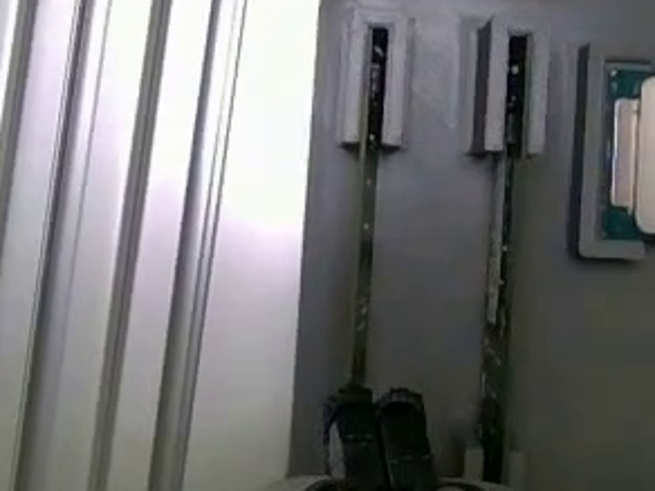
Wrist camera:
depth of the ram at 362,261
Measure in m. Roughly 0.244 metres.
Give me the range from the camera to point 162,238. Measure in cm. Roughly 25.5 centimetres.
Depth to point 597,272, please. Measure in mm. Roughly 246 millimetres.
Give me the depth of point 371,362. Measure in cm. Roughly 24.7 centimetres.
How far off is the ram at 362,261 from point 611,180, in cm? Roughly 6.9 centimetres.
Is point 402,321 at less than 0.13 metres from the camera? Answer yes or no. No.
